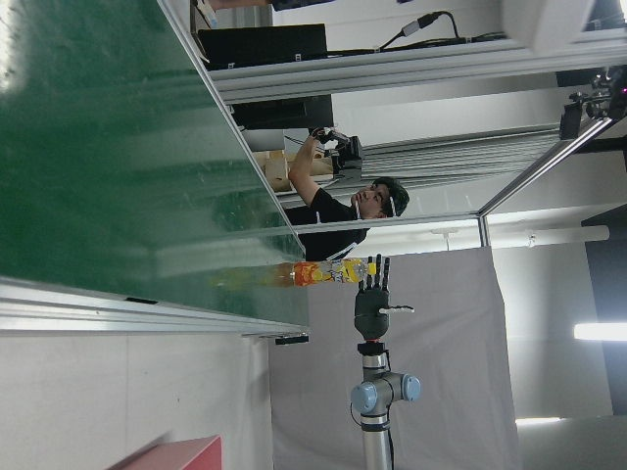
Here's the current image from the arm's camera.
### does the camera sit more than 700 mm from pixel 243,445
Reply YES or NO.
YES.

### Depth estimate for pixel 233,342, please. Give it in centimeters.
130.1

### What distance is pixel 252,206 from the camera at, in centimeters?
73.0

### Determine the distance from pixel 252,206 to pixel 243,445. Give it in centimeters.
89.5

